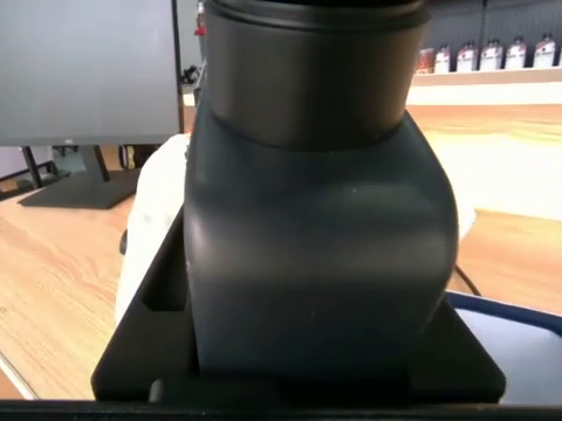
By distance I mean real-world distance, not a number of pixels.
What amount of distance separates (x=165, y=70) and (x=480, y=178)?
51.3 centimetres

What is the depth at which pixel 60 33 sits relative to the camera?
2.150 ft

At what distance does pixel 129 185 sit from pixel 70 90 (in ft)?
0.679

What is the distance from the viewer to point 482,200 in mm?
540

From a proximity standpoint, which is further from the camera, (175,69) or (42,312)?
(175,69)

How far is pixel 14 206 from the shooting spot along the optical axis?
730mm

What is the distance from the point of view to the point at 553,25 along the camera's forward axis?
111.4 centimetres

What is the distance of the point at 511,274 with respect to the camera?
413mm

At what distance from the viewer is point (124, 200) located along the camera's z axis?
72.1 cm

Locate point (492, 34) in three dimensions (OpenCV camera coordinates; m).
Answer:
(0.610, -0.514, 1.181)

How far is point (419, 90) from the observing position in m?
0.445

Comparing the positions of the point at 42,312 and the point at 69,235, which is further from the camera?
the point at 69,235

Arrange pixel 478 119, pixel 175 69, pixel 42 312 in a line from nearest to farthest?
pixel 42 312
pixel 478 119
pixel 175 69

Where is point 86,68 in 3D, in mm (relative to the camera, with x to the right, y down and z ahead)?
(-359, -262, 679)

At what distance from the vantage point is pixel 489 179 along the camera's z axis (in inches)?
20.72

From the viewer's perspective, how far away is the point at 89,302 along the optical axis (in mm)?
419

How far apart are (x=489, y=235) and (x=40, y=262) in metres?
0.587

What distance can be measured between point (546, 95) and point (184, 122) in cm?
52.5

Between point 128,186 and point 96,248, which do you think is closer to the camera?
point 96,248

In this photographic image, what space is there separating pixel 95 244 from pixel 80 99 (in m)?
0.315

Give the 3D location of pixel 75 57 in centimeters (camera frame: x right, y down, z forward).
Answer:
(-37.5, -27.9, 67.2)

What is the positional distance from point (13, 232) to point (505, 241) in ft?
2.366

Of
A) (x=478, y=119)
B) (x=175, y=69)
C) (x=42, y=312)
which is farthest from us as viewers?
(x=175, y=69)
